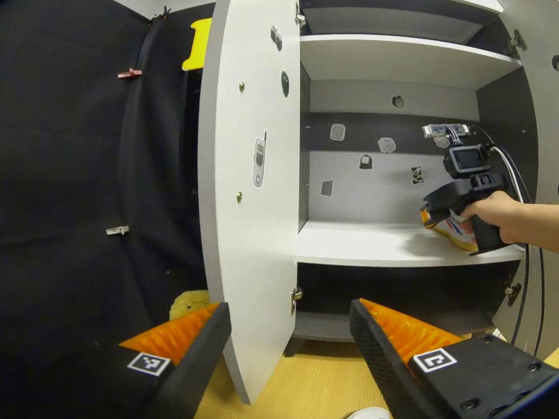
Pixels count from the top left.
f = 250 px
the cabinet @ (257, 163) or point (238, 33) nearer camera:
Point (238, 33)
